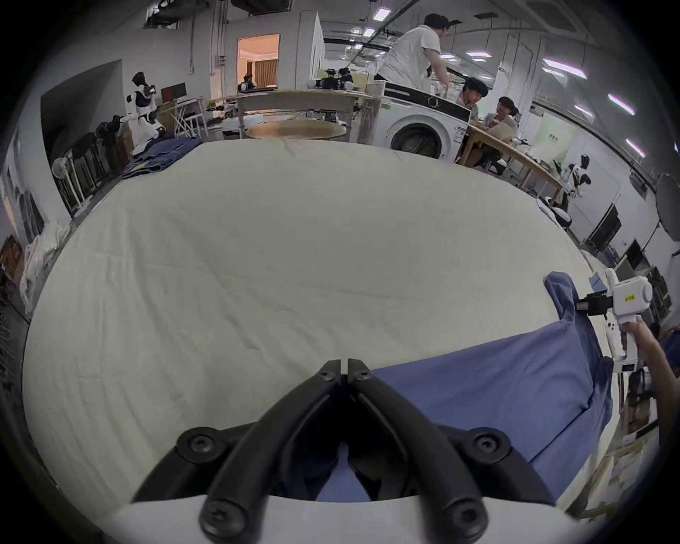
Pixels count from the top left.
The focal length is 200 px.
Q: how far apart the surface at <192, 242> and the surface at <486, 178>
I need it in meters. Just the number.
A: 1.007
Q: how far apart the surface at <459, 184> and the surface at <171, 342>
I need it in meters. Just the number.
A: 0.736
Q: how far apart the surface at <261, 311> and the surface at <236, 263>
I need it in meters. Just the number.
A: 0.076
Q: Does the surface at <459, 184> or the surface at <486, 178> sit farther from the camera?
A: surface at <486, 178>
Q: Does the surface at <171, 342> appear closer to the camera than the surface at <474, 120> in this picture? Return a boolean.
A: true
